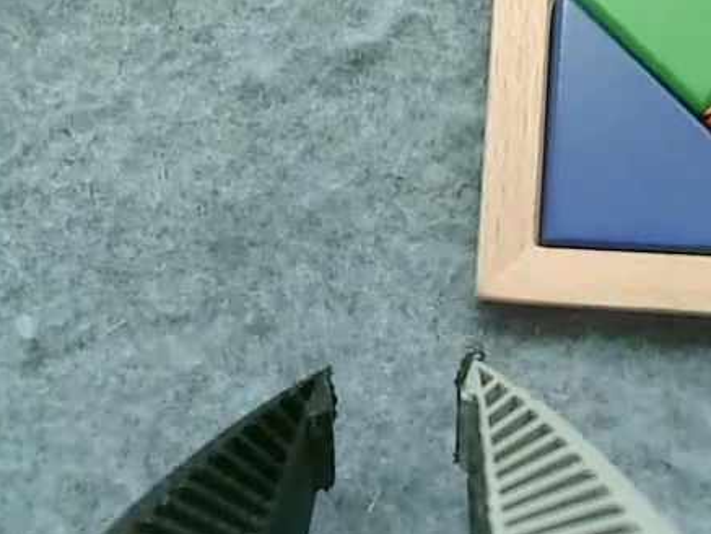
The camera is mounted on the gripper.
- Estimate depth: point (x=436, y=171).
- Point (x=436, y=171) appears at a camera distance of 142mm.
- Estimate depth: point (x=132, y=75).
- Point (x=132, y=75) appears at a camera distance of 153mm.
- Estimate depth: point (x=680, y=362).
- Point (x=680, y=362) appears at a camera distance of 130mm.
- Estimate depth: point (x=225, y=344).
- Point (x=225, y=344) appears at a camera distance of 143mm.
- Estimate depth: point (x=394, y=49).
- Point (x=394, y=49) appears at a camera distance of 146mm.
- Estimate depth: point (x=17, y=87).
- Point (x=17, y=87) appears at a camera distance of 157mm.
